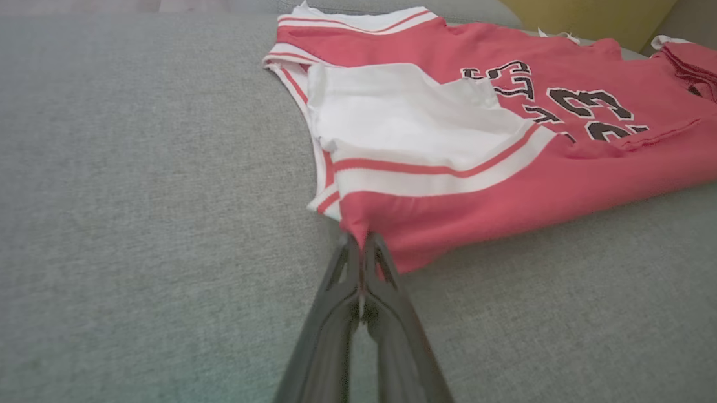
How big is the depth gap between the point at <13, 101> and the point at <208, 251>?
4.0 centimeters
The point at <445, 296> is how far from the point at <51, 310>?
13.8 centimeters
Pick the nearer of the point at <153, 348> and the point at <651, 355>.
the point at <153, 348>
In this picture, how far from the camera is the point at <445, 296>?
12.4 centimeters
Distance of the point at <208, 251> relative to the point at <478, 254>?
11.3 centimeters
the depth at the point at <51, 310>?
9.6 centimeters
